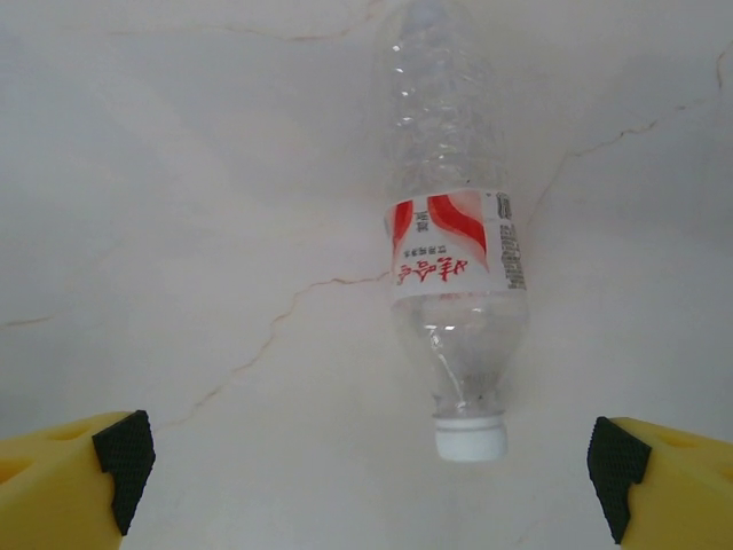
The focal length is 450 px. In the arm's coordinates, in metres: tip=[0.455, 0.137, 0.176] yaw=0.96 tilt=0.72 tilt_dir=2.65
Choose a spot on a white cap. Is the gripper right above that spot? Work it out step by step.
White cap: pixel (464, 440)
Going straight down, the gripper lands at: (397, 408)
Error right in the picture ≈ 0.030 m
Error up in the picture ≈ -0.012 m
Picture right, in the arm's axes = (cos(yaw), sin(yaw)) = (cos(0.96), sin(0.96)) = (0.574, 0.819)
Picture up, in the arm's axes = (-sin(yaw), cos(yaw)) = (-0.819, 0.574)
Move = error right × picture right + error up × picture up = 0.030 × (0.574, 0.819) + (-0.012) × (-0.819, 0.574) = (0.027, 0.018) m
Target = tip + move = (0.455, 0.137) + (0.027, 0.018) = (0.482, 0.155) m
Distance to move = √(0.027² + 0.018²) = 0.032 m
Lined up (within 0.02 m)? 0.032 ≥ 0.02, so no
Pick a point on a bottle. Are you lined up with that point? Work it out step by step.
Bottle: pixel (459, 309)
Going straight down, the gripper lands at: (397, 408)
Error right in the picture ≈ 0.029 m
Error up in the picture ≈ 0.044 m
Picture right, in the arm's axes = (cos(yaw), sin(yaw)) = (cos(0.96), sin(0.96)) = (0.574, 0.819)
Picture up, in the arm's axes = (-sin(yaw), cos(yaw)) = (-0.819, 0.574)
Move = error right × picture right + error up × picture up = 0.029 × (0.574, 0.819) + 0.044 × (-0.819, 0.574) = (-0.019, 0.049) m
Target = tip + move = (0.455, 0.137) + (-0.019, 0.049) = (0.436, 0.186) m
Distance to move = √((-0.019)² + 0.049²) = 0.053 m
Lined up (within 0.02 m)? 0.053 ≥ 0.02, so no
